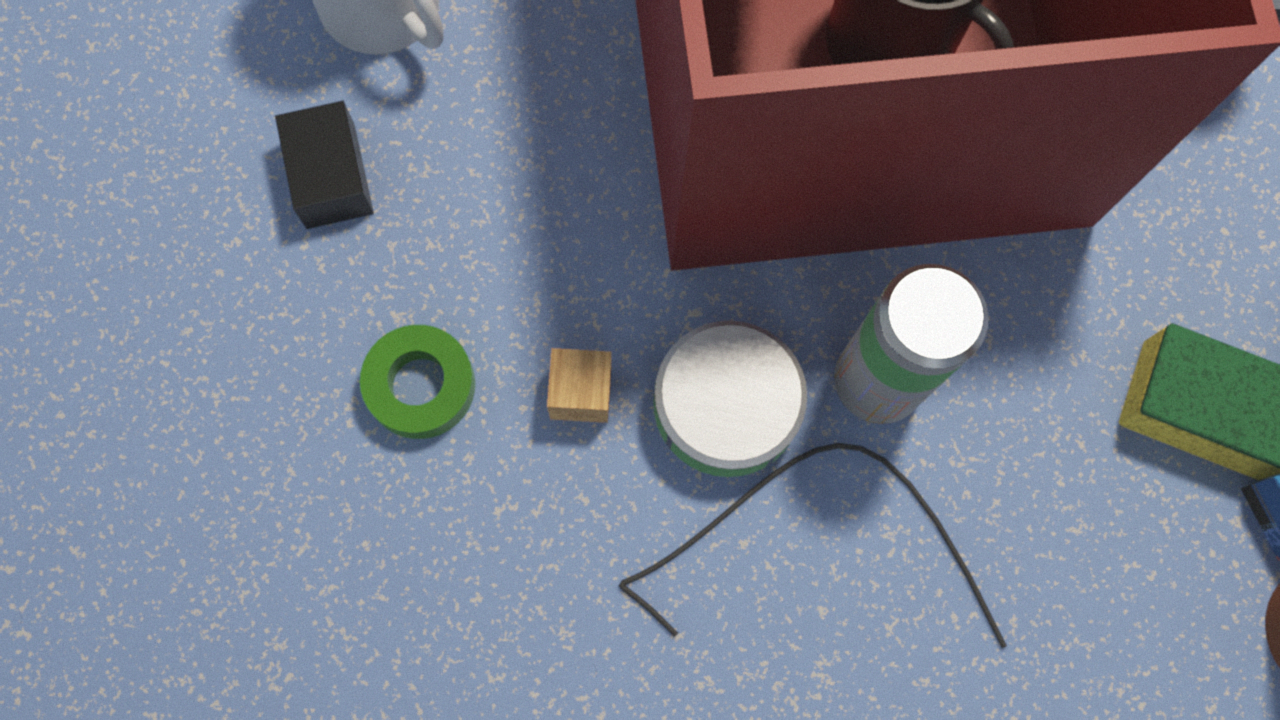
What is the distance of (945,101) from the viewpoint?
1.812ft

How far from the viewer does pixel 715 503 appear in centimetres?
69.7

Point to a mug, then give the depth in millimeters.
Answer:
[906, 28], 687 millimeters

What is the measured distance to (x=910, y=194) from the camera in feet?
2.160

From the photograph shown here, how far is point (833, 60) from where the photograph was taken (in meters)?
0.767

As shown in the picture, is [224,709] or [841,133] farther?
[224,709]

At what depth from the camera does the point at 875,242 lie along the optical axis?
2.385 feet

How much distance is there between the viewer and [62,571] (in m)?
0.680

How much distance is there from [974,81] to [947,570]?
0.941 ft

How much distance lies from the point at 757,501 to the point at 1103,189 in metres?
0.261

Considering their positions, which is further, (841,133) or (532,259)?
(532,259)

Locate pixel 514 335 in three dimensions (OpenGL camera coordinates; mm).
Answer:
(-74, 14, -721)

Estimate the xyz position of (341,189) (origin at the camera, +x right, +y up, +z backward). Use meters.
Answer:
(-0.172, 0.098, -0.707)

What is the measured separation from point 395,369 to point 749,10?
31.8 cm

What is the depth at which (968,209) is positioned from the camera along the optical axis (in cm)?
69.1

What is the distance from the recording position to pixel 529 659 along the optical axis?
2.206 ft

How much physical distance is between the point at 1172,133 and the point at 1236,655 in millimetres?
293
